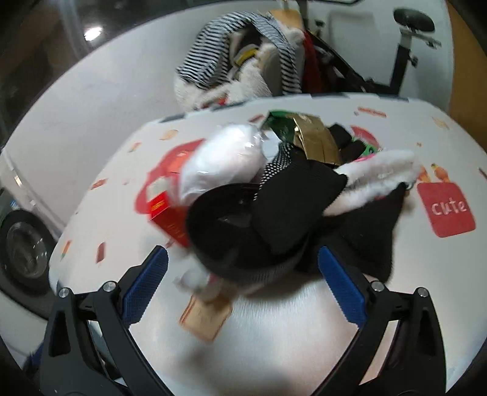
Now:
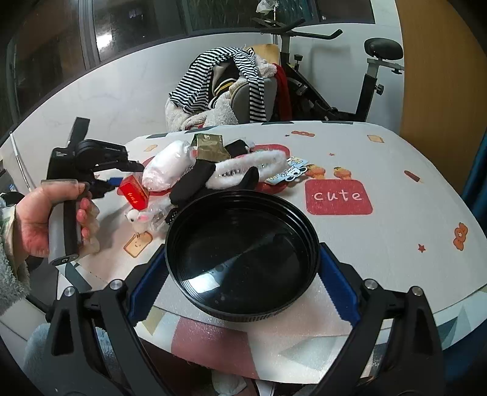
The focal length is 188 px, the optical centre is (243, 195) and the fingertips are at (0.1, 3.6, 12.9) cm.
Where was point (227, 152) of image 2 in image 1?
[336, 145]
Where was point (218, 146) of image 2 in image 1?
[326, 136]
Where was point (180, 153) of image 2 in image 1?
[251, 147]
